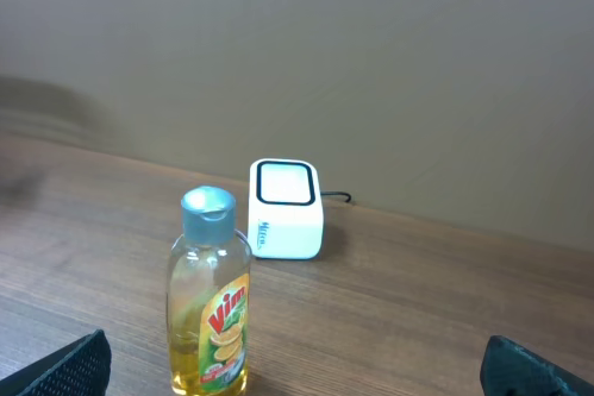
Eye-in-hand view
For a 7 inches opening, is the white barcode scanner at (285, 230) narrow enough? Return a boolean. True
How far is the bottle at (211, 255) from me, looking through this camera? 9.0 inches
